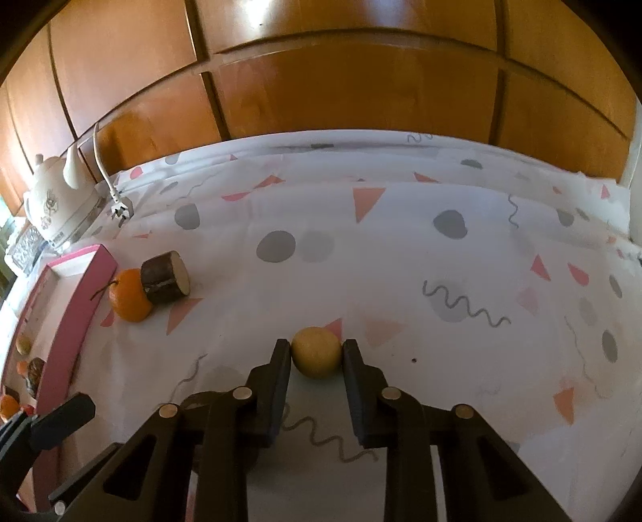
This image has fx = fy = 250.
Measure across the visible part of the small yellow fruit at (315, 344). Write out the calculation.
Physical span ≈ 2.6 cm
Opposite edges: (314, 326), (319, 379)
Span in pixels = √((319 − 314)² + (379 − 326)²) = 53 px
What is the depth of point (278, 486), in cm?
8.6
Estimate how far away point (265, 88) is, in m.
0.243
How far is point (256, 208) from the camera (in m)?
0.194
